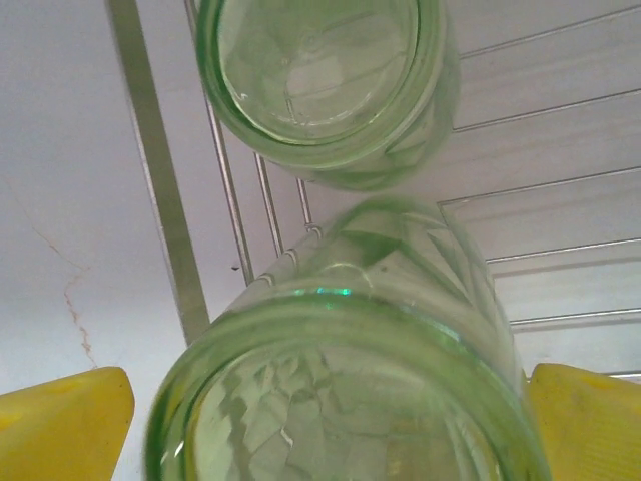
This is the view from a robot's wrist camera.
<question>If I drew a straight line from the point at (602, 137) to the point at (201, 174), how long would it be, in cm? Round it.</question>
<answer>21 cm</answer>
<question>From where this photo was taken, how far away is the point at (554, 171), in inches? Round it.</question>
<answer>7 in</answer>
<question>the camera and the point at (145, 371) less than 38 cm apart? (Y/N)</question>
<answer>Y</answer>
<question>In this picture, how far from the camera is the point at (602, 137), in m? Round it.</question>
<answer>0.18 m</answer>
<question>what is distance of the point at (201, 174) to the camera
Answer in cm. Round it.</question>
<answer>23 cm</answer>
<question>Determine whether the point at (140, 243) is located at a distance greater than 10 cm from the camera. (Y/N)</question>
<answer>Y</answer>
